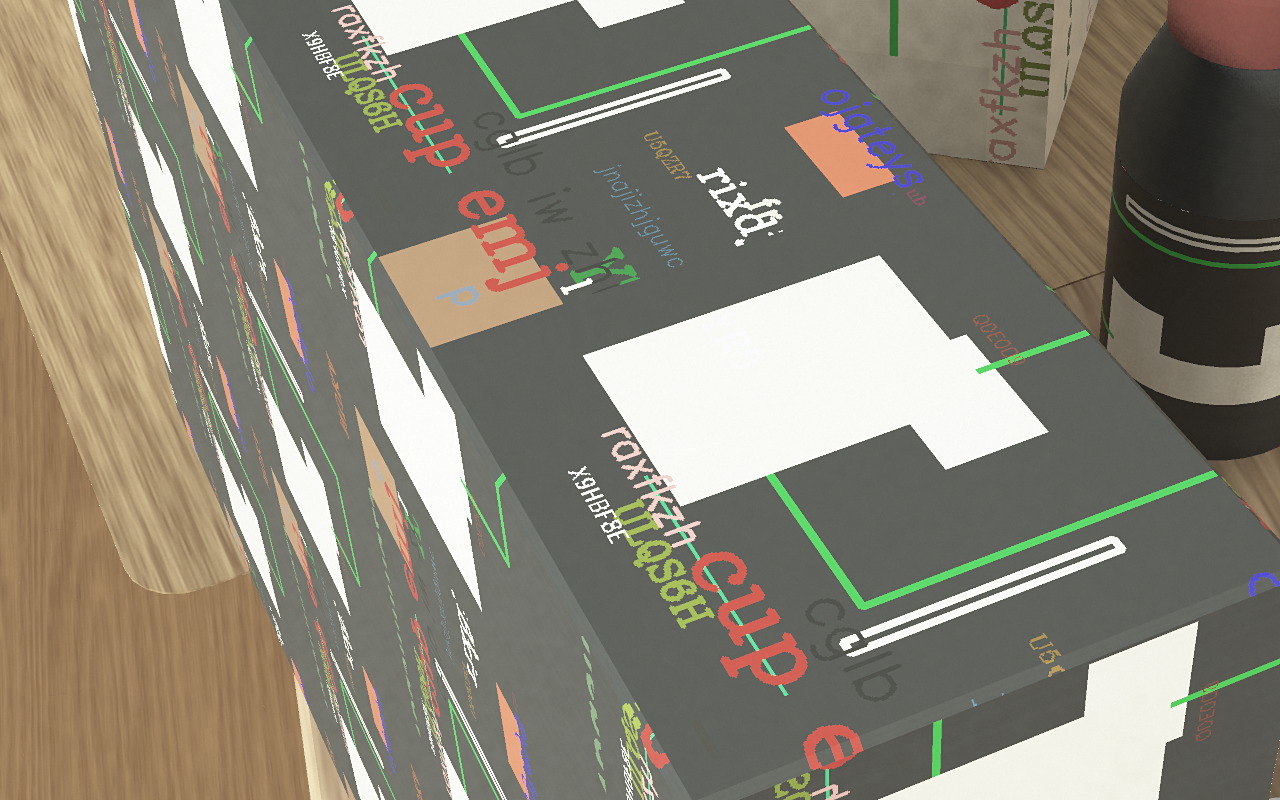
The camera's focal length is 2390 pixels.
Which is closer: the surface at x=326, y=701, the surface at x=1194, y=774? The surface at x=1194, y=774.
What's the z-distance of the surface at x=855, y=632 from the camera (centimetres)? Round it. About 19 centimetres.
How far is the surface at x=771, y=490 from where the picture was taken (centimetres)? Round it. About 20 centimetres.
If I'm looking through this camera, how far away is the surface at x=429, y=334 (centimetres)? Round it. About 22 centimetres.
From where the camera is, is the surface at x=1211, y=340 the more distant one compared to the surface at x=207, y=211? Yes.
